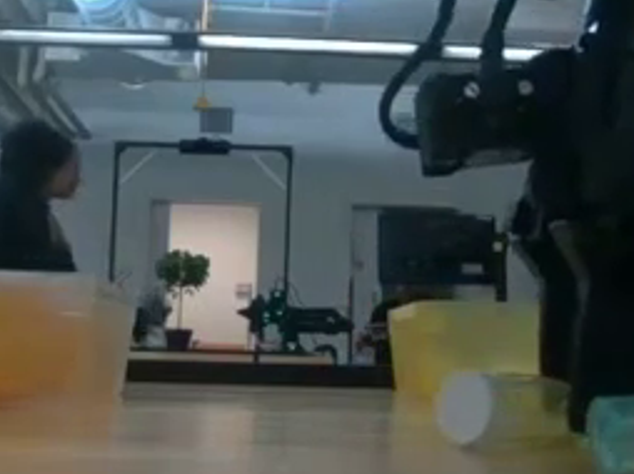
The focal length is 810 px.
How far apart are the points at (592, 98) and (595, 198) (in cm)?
6.2
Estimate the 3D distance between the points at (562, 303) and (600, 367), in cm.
5.9
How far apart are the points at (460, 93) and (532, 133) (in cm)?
3.5
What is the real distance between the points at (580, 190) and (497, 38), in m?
0.07
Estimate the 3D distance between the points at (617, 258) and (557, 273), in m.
0.06
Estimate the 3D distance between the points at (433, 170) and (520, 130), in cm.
5.2
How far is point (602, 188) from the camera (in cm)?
23.0
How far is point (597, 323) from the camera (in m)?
0.28
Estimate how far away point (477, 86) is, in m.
0.28
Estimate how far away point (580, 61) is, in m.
0.29
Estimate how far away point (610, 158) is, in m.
0.23
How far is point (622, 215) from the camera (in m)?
0.26
